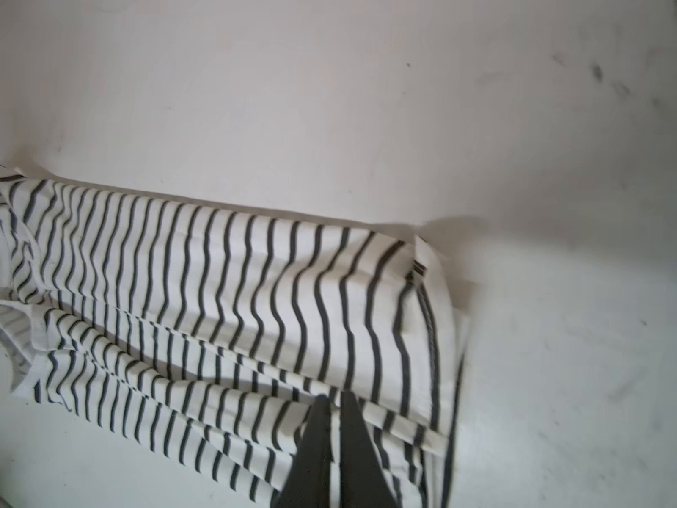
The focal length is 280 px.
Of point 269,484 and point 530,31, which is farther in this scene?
point 269,484

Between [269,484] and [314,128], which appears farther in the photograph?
[269,484]

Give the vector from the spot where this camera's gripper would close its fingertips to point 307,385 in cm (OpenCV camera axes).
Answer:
(-2.0, 4.0, 11.2)

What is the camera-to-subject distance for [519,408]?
0.165 metres

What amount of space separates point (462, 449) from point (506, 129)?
0.586ft

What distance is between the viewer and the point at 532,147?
157mm

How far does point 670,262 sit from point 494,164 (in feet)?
0.299

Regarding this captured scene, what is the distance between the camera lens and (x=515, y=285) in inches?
6.40

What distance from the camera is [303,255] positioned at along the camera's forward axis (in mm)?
206

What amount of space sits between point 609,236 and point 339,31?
0.644 feet

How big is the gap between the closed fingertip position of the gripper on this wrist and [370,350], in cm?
10.0

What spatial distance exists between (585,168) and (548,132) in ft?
0.083

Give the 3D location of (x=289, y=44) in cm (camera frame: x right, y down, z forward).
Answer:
(-3.6, -14.3, 20.2)

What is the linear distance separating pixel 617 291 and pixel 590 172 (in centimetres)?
5.9

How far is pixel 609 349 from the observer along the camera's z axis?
0.150 m

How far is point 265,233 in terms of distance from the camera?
21.5 centimetres

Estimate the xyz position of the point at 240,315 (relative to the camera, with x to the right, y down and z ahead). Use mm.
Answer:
(-79, 46, 227)

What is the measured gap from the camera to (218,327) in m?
0.235

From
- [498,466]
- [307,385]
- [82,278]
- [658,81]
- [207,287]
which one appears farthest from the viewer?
[82,278]

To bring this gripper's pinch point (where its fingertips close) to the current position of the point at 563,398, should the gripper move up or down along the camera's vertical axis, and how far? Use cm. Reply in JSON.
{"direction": "down", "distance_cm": 2.5}

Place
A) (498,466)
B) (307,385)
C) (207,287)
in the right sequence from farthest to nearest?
1. (207,287)
2. (307,385)
3. (498,466)

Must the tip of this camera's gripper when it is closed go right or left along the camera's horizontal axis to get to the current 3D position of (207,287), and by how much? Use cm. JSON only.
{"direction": "left", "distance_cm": 10.8}

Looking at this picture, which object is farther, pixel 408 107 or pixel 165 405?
pixel 165 405

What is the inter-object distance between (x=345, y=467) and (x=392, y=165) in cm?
15.7

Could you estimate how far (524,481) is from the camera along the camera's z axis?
16.6 cm

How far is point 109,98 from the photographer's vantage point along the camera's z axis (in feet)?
0.881

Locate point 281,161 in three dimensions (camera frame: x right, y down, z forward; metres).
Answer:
(-0.043, -0.065, 0.208)
